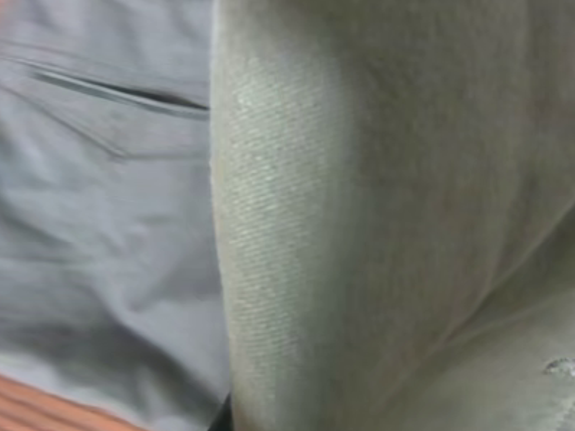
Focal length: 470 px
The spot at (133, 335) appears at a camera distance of 22.9 cm.
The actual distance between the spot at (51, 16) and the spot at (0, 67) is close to 4.9 cm.
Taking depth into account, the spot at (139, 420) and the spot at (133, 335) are 5.1 cm apart.
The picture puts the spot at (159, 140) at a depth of 22.8 cm.
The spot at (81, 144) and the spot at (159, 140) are 4.4 cm apart.
